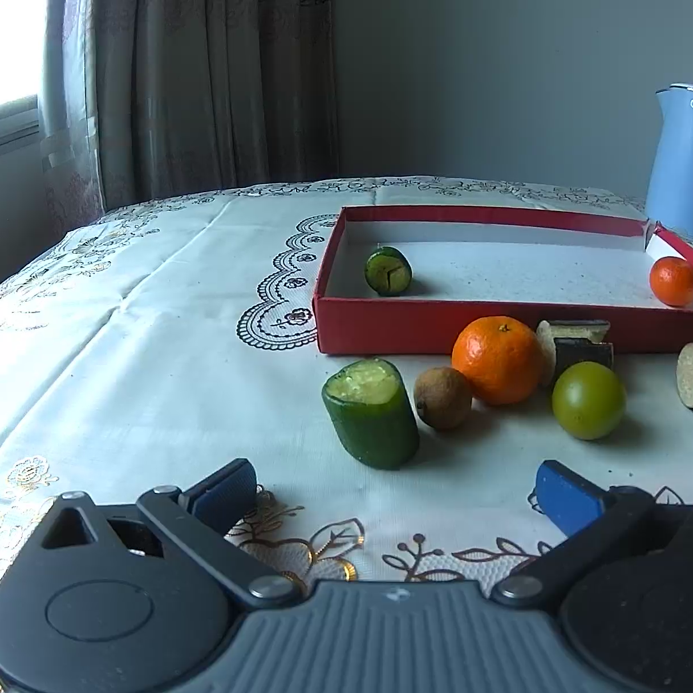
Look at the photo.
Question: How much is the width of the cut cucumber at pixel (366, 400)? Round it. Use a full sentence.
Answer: The cut cucumber at pixel (366, 400) is roughly 3cm across.

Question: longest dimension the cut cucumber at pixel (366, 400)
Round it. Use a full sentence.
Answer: Taking its longest dimension, the cut cucumber at pixel (366, 400) measures about 4cm.

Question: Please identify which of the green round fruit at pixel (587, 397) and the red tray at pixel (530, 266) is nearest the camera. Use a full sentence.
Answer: Of the green round fruit at pixel (587, 397) and the red tray at pixel (530, 266), the shallower in depth is the green round fruit.

